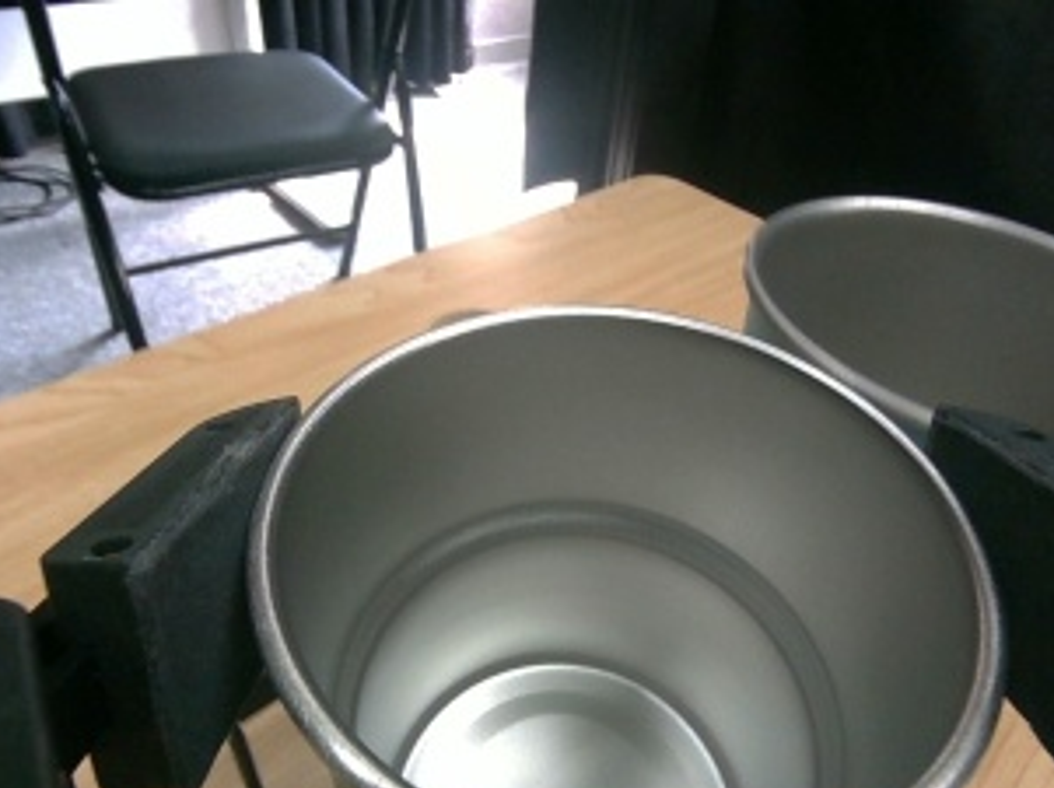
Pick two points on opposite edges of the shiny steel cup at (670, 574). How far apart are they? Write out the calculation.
True size ≈ 7.0 cm
Edge pixels: (250, 574), (985, 574)
Size in pixels = 985 − 250 = 735 px
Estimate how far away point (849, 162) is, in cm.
131.4
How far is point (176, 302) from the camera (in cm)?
137.7
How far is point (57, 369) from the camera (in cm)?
125.0
